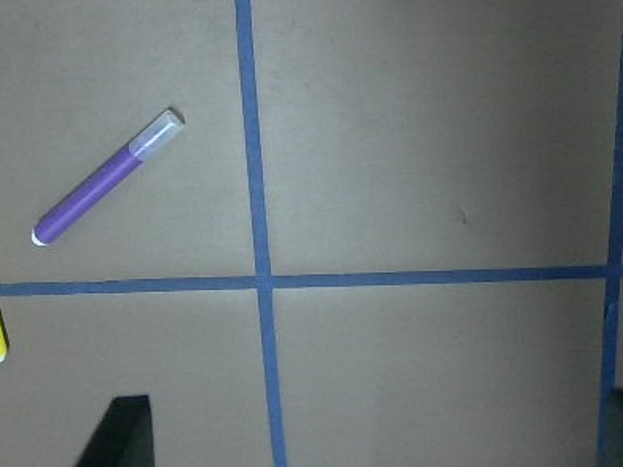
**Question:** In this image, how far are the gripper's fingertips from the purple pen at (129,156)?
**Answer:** about 35.9cm

